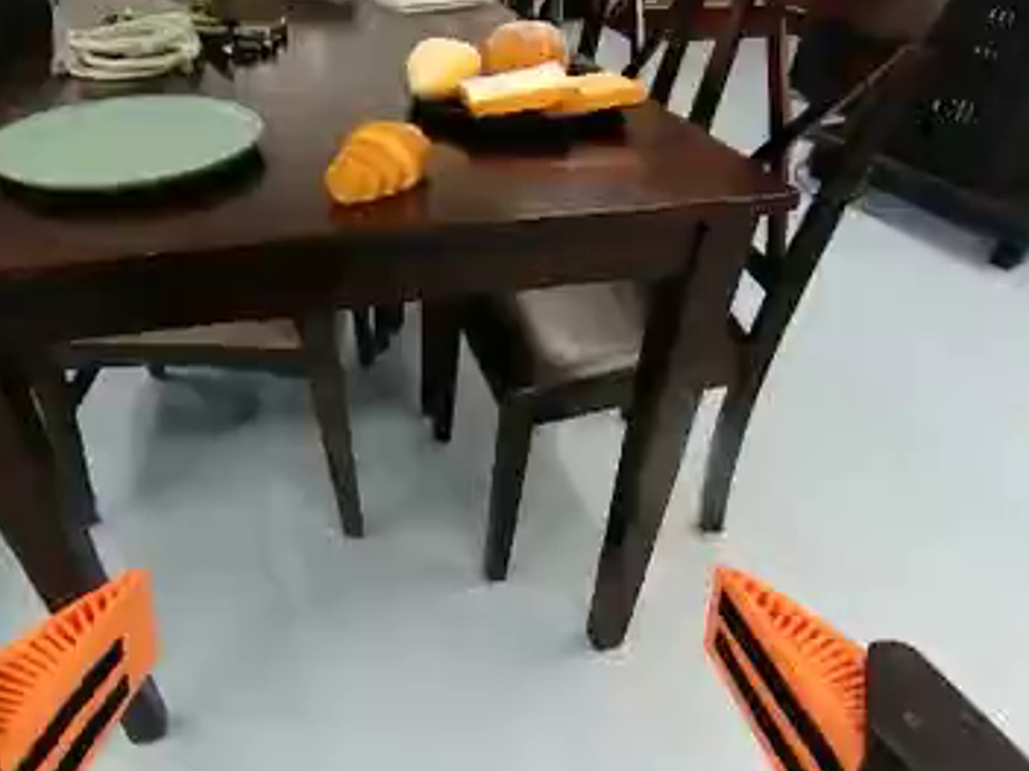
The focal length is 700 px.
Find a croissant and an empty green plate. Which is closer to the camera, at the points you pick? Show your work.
Croissant: pixel (376, 162), depth ≈ 58.3 cm
Empty green plate: pixel (124, 145), depth ≈ 67.4 cm
Compare the depths: 58.3 < 67.4
Closer: croissant
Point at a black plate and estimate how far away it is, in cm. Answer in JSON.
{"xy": [473, 121], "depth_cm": 74.5}
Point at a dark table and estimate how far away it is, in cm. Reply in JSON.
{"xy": [312, 244], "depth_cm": 55.7}
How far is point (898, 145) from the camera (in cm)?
229.8
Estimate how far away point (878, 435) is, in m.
1.443
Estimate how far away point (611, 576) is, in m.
0.964
